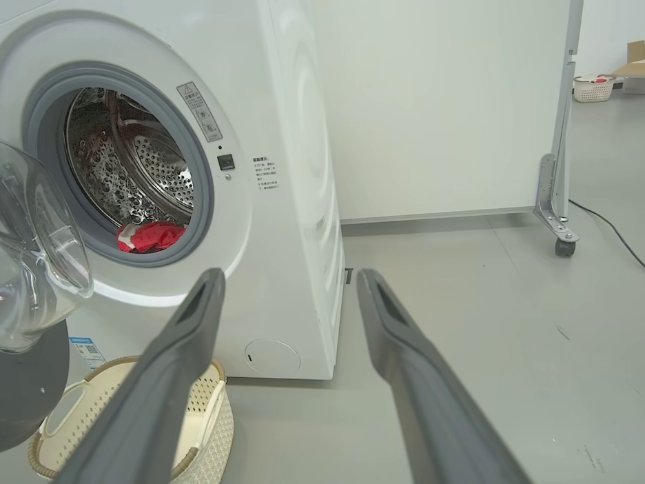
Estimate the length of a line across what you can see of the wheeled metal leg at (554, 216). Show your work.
Real span ≈ 23.8 cm
Opposite edges: (540, 167), (565, 256)
Apparent span = √((565 − 540)² + (256 − 167)²) = 92 px
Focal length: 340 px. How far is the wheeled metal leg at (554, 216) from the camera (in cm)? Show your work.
Depth = focal length × real span ÷ apparent span = 340 × 23.8 ÷ 92 = 88.0 cm
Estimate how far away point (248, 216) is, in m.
0.478
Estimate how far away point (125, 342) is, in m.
0.678
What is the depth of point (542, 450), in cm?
46.4
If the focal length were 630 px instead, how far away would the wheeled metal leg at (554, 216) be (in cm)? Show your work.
Depth = focal length × real span ÷ apparent span = 630 × 23.8 ÷ 92 = 163.0 cm
